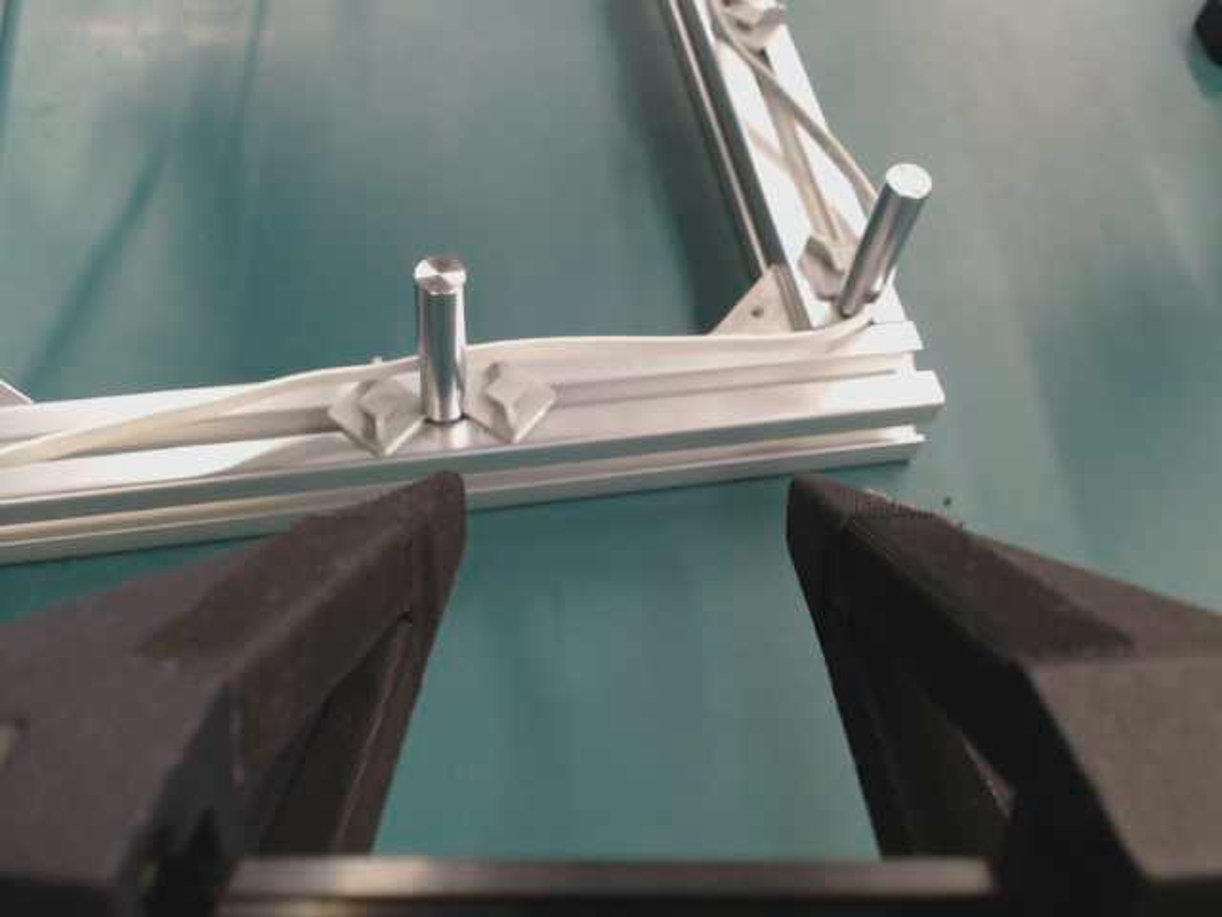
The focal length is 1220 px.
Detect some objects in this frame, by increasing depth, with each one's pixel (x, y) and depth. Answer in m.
metal cylindrical peg: [440, 281], 0.277 m
white cable: [117, 434], 0.307 m
metal cylindrical peg: [905, 190], 0.310 m
aluminum profile frame: [772, 390], 0.341 m
white cable: [862, 186], 0.387 m

